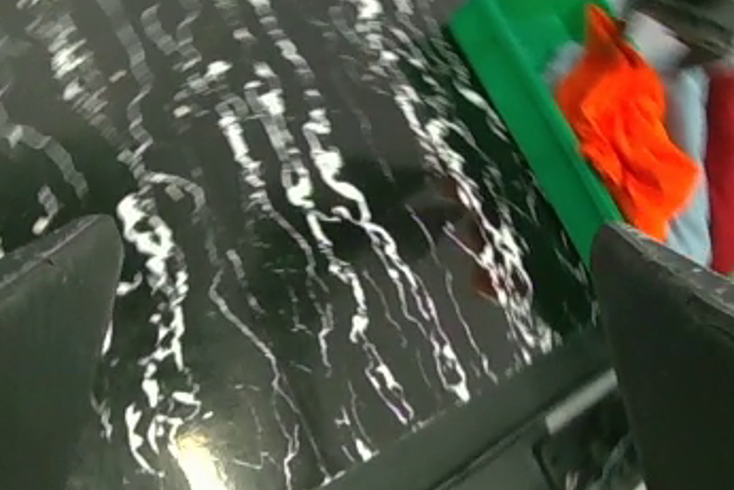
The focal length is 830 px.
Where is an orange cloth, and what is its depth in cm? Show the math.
Position in the image: (609, 98)
Endpoints: (585, 45), (672, 218)
Span in the image = √((672 − 585)² + (218 − 45)²) = 194 px
Physical span ≈ 18.7 cm
Depth = focal length × physical span ÷ span in the image = 830 × 18.7 ÷ 194 = 80.0 cm
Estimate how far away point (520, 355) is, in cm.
65.0
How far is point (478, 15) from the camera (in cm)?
80.0
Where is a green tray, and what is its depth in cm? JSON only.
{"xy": [493, 39], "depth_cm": 79.2}
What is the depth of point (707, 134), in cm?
78.0
